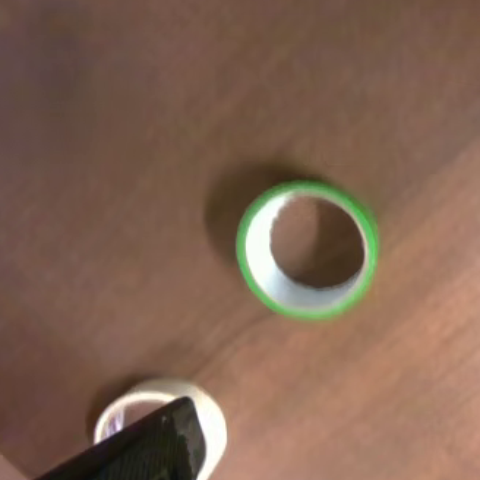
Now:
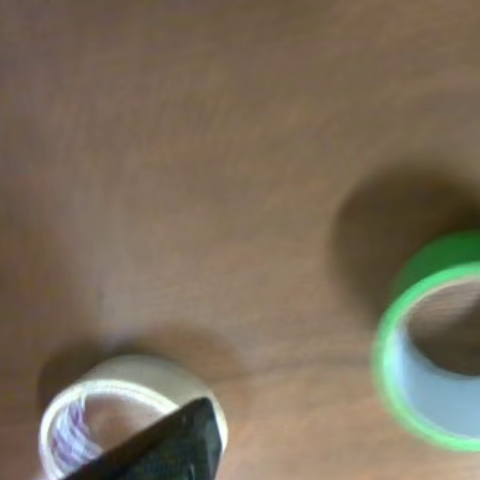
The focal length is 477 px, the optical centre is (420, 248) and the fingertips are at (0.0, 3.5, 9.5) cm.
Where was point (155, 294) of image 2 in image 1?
[128, 335]
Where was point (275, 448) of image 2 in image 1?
[255, 401]
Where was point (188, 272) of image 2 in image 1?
[139, 310]
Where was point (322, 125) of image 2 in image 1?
[165, 175]
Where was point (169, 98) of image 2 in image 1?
[75, 208]
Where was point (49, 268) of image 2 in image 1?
[59, 353]
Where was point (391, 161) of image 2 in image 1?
[217, 173]
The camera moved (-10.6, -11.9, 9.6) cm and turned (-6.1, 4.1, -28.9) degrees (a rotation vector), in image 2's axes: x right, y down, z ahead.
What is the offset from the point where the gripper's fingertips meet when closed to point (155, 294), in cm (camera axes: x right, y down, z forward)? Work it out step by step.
Match in image 1: (128, 335)
Lens distortion: small
With the camera's turn undone = (128, 335) rotated by (6.1, -4.1, 28.9) degrees = (86, 121)
Parallax in y = 121 - 294 = -173 px
Pixels from centre = 121 - 248 = -127 px
Depth = (focal length * move down - pixels from centre * move ahead) / parallax = (477 * (-11.9) - (-127) * 9.6) / (-173) = (-5676.3 - (-1219.2)) / (-173) = -4457.1 / (-173) = 25.8 cm
Right of the camera = (x - centre x) * depth / focal length = (155 - 420) * 25.8 / 477 = -14.3 cm
Down from the camera = (y - centre y) * depth / focal length = (294 - 248) * 25.8 / 477 = 2.5 cm
From the fingertips = (right, down, depth) - fingertips = (-14.3, 2.5, 25.8) - (0.0, 3.5, 9.5) = (-14.3, -1.0, 16.3) cm
Would the fingertips close on that exact spot? no
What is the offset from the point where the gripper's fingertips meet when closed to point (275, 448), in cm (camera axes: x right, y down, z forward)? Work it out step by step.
Match in image 1: (255, 401)
Lens distortion: small
With the camera's turn undone = (255, 401) rotated by (6.1, -4.1, 28.9) degrees = (178, 245)
Parallax in y = 245 - 448 = -203 px
Pixels from centre = 245 - 248 = -3 px
Depth = (focal length * move down - pixels from centre * move ahead) / parallax = (477 * (-11.9) - (-3) * 9.6) / (-203) = (-5676.3 - (-28.8)) / (-203) = -5647.5 / (-203) = 27.8 cm
Right of the camera = (x - centre x) * depth / focal length = (275 - 420) * 27.8 / 477 = -8.5 cm
Down from the camera = (y - centre y) * depth / focal length = (448 - 248) * 27.8 / 477 = 11.7 cm
From the fingertips = (right, down, depth) - fingertips = (-8.5, 11.7, 27.8) - (0.0, 3.5, 9.5) = (-8.5, 8.2, 18.3) cm
Would the fingertips close on that exact spot? no
